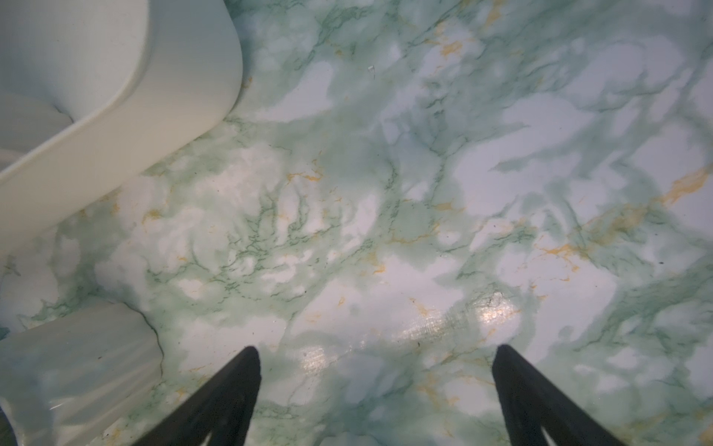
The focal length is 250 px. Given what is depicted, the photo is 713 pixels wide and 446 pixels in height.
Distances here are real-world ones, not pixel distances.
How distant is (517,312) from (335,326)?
5.15 inches

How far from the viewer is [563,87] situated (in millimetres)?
154

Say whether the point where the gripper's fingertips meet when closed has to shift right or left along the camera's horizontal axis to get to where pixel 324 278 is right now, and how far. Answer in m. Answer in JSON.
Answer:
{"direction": "left", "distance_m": 0.036}

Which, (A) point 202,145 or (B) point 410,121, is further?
(A) point 202,145

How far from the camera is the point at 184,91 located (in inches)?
5.36

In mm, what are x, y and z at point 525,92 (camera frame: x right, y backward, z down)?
(97, -157, -74)

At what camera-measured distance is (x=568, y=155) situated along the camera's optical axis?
0.516 ft

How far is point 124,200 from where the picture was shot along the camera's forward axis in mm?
208

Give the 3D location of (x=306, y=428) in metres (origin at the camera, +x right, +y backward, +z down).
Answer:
(-0.053, -0.207, 0.163)

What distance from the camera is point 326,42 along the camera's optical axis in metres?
0.171

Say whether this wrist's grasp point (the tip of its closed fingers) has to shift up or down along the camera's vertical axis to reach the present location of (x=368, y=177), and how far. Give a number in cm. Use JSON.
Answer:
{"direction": "up", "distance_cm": 7.8}

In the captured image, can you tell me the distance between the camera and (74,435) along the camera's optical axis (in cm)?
16.7

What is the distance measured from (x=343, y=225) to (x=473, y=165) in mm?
97

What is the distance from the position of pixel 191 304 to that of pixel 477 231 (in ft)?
0.772

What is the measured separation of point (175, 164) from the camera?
198 millimetres

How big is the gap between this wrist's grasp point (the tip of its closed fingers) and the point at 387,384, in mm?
119

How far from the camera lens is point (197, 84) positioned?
14.0 centimetres

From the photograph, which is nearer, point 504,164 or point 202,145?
point 504,164

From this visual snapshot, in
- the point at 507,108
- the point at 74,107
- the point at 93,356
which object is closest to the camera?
the point at 507,108

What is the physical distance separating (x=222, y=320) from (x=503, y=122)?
255 millimetres

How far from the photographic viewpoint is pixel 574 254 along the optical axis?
0.163 meters

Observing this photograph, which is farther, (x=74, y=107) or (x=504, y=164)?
(x=74, y=107)

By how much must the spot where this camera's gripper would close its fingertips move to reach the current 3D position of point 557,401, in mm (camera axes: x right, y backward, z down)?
(48, 30, -6)

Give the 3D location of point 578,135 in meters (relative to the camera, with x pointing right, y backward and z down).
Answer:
(0.130, -0.155, -0.048)

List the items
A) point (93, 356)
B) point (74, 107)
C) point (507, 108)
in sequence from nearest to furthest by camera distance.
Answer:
point (507, 108)
point (93, 356)
point (74, 107)

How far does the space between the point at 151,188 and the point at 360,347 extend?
0.207m

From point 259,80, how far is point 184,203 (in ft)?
0.359
